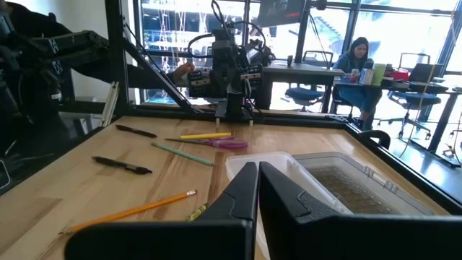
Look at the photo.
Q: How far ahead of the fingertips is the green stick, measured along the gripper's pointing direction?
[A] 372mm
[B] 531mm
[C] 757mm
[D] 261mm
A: A
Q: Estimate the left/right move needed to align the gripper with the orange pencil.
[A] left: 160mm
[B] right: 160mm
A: A
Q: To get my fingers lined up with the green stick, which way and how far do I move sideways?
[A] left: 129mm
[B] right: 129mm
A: A
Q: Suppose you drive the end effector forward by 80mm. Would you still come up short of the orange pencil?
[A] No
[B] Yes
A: B
